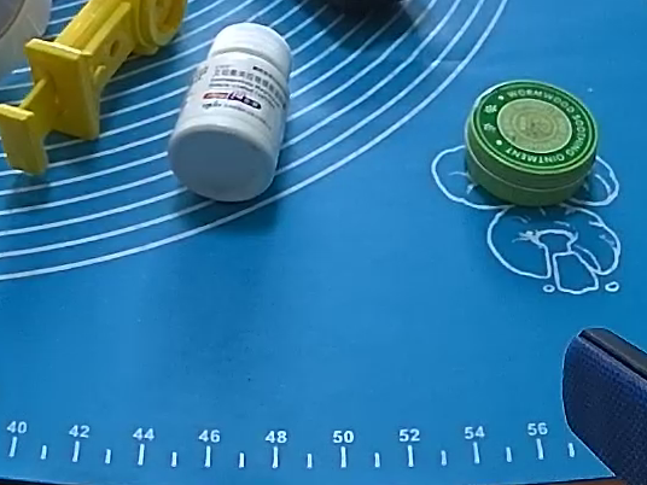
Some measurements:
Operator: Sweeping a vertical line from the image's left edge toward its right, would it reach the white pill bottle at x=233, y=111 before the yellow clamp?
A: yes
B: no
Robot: B: no
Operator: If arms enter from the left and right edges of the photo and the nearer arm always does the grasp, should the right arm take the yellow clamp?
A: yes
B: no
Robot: B: no
